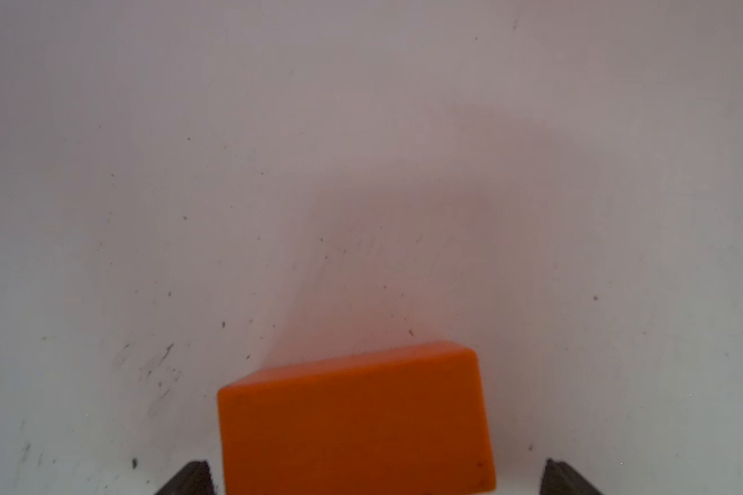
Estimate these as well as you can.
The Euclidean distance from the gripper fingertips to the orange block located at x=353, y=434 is 1.9 cm.
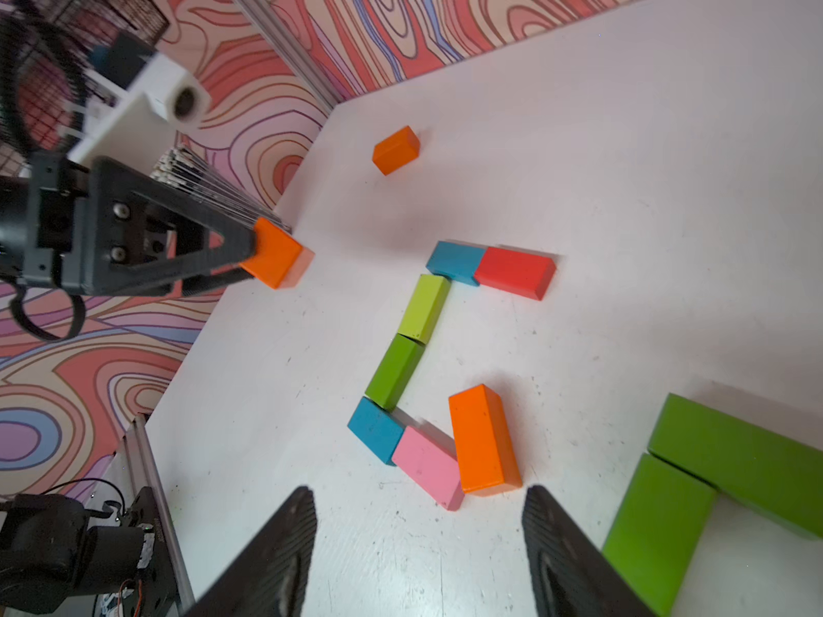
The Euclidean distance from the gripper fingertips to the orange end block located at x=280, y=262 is 16.9 cm.
